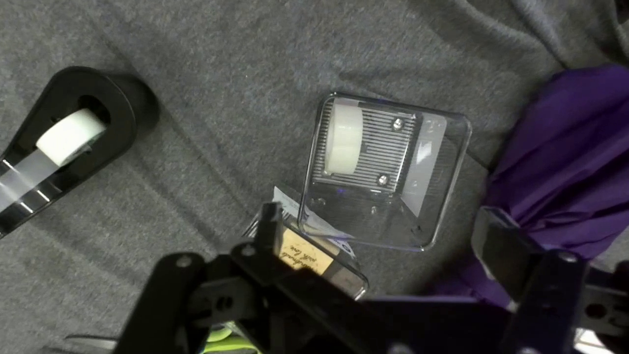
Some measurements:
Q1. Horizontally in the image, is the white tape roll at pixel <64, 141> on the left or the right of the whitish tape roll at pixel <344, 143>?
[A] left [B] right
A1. [A]

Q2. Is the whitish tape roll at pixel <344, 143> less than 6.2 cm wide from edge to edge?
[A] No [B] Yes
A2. [B]

